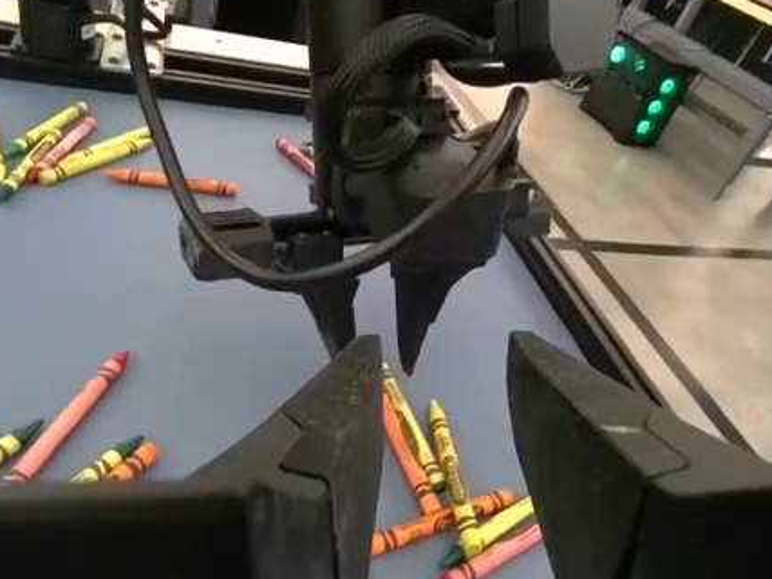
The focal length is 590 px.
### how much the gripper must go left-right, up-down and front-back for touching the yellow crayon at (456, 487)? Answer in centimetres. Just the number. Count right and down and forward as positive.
[2.3, 14.1, 13.2]

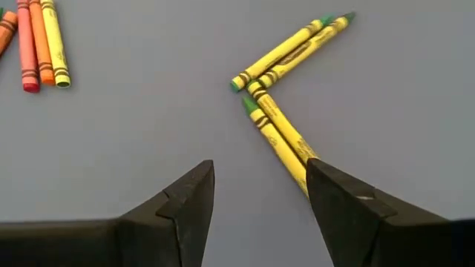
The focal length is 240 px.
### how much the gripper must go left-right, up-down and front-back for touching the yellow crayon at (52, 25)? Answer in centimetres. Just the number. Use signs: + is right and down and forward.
[-14.8, -6.7, 9.8]

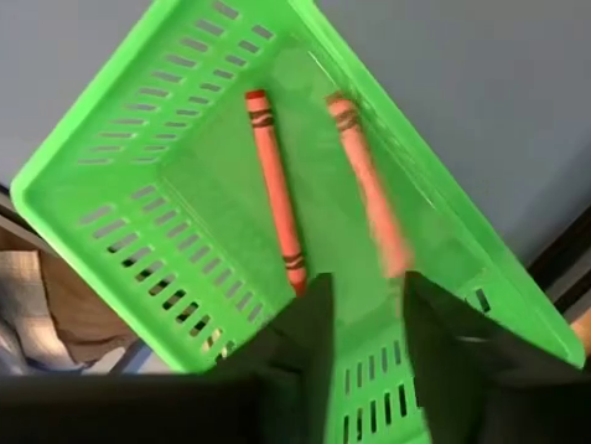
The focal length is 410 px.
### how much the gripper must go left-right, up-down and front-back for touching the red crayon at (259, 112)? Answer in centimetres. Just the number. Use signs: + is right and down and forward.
[-4.1, -4.0, 6.9]

